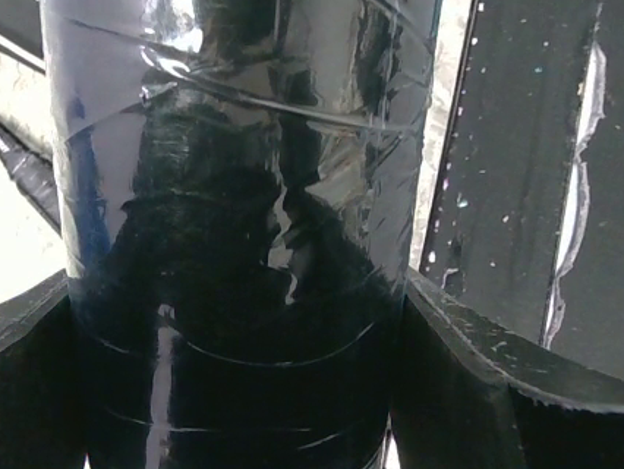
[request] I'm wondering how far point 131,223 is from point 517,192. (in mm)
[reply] 255 millimetres
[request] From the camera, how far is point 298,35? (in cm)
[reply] 7.4 centimetres
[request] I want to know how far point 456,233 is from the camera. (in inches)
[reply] 11.8 inches
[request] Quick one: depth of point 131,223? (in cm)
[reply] 8.2 centimetres
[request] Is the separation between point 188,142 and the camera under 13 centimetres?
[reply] yep
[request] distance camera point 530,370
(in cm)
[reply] 8.0 centimetres
